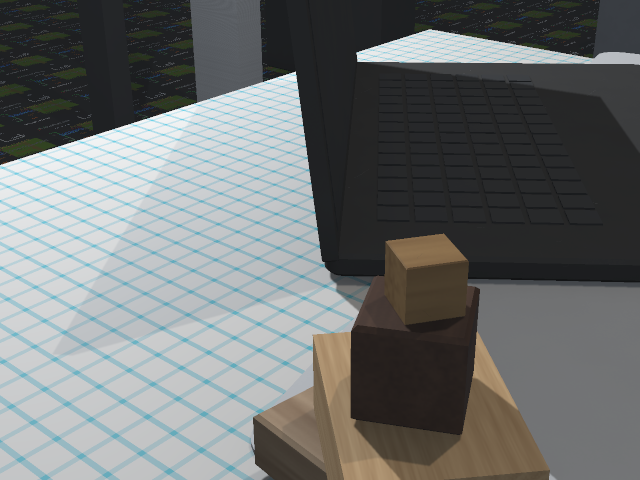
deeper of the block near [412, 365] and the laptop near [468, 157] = The laptop.
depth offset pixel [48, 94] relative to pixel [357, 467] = 284.3 cm.
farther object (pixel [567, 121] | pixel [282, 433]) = Pixel [567, 121].
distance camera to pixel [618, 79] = 67.8 cm.
